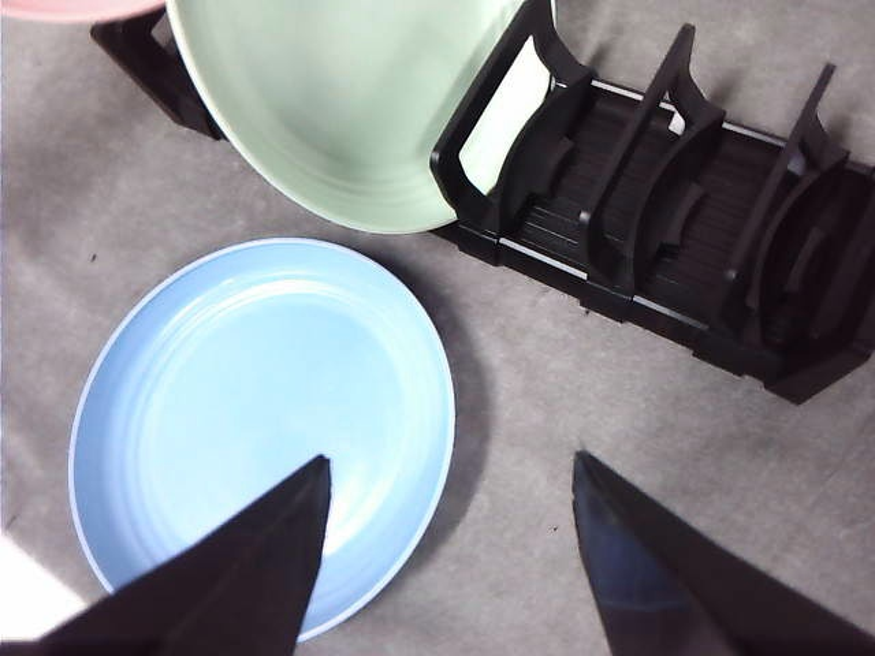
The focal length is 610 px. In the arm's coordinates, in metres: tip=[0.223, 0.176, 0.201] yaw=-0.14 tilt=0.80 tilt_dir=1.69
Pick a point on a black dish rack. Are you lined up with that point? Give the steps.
Black dish rack: pixel (700, 228)
Spot straight below the gripper: (546, 536)
Error right in the image ≈ 0.085 m
Error up in the image ≈ 0.145 m
Image right, in the arm's axes = (cos(yaw), sin(yaw)) = (cos(-0.14), sin(-0.14)) = (0.990, -0.140)
Image up, in the arm's axes = (-sin(yaw), cos(yaw)) = (0.140, 0.990)
Move = error right × image right + error up × image up = 0.085 × (0.990, -0.140) + 0.145 × (0.140, 0.990) = (0.104, 0.132) m
Goal = tip + move = (0.223, 0.176) + (0.104, 0.132) = (0.327, 0.308) m
Length of the move = √(0.104² + 0.132²) = 0.168 m
Lined up (within 0.02 m)? 0.168 ≥ 0.02, so no
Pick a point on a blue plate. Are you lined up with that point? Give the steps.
Blue plate: pixel (283, 351)
Spot straight below the gripper: (546, 536)
Error right in the image ≈ -0.133 m
Error up in the image ≈ 0.094 m
Image right, in the arm's axes = (cos(yaw), sin(yaw)) = (cos(-0.14), sin(-0.14)) = (0.990, -0.140)
Image up, in the arm's axes = (-sin(yaw), cos(yaw)) = (0.140, 0.990)
Move = error right × image right + error up × image up = -0.133 × (0.990, -0.140) + 0.094 × (0.140, 0.990) = (-0.119, 0.112) m
Goal = tip + move = (0.223, 0.176) + (-0.119, 0.112) = (0.104, 0.288) m
Length of the move = √((-0.119)² + 0.112²) = 0.163 m
Lined up (within 0.02 m)? 0.163 ≥ 0.02, so no
